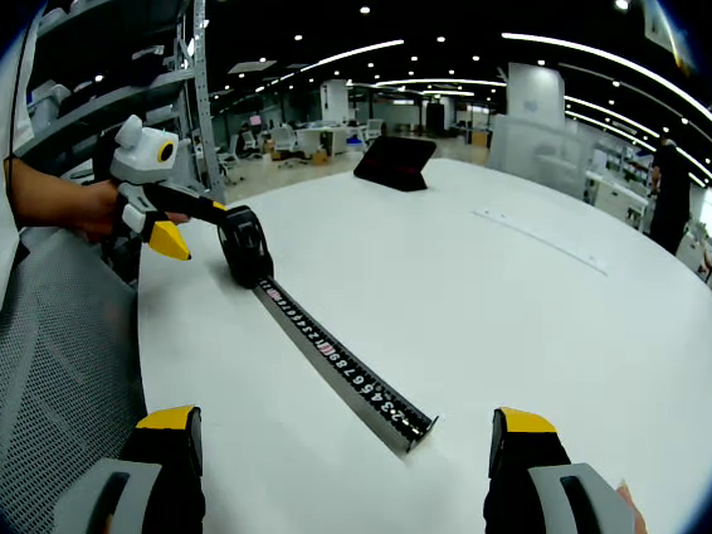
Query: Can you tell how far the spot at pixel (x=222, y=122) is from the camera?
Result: 4.82 m.
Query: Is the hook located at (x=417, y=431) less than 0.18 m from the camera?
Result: Yes.
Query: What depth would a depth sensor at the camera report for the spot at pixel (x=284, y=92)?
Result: 5.14 m.
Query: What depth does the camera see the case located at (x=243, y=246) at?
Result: 0.28 m.
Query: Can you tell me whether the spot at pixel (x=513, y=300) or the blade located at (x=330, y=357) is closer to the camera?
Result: The blade located at (x=330, y=357).
